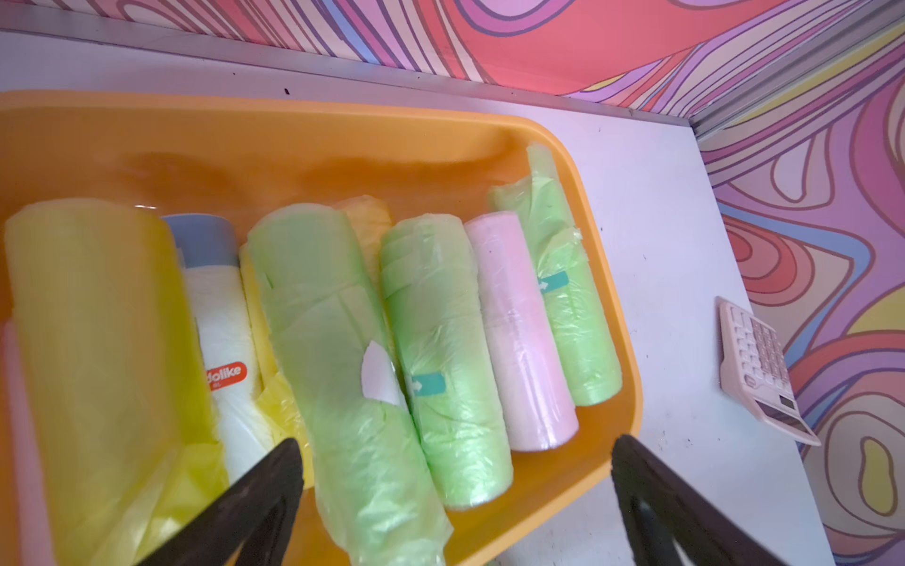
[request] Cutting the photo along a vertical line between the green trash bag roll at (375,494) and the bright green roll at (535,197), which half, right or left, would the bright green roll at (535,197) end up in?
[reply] Right.
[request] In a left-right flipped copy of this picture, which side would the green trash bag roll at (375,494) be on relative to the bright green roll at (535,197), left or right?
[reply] Right.
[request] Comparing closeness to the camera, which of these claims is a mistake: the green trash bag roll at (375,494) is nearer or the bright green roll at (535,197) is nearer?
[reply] The bright green roll is nearer.
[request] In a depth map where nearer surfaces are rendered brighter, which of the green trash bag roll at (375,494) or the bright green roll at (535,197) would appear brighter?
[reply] The green trash bag roll.
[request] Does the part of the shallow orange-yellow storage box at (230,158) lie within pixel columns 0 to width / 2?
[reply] Yes.
